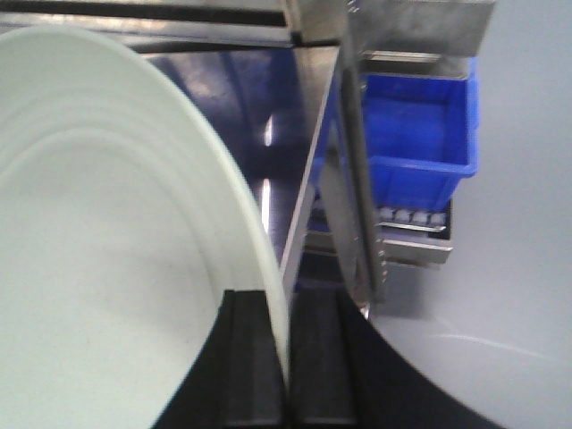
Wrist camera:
Operator: Tell me how far into the scene the glossy blue bin at (x=416, y=133) sits, measured from the camera.
Robot: 115 centimeters
Operator: Can you tell me whether pixel (x=419, y=398) or the green plate at (x=107, y=249) is closer to the camera?
Robot: pixel (x=419, y=398)
Operator: depth of pixel (x=140, y=385)
Robot: 16 centimeters
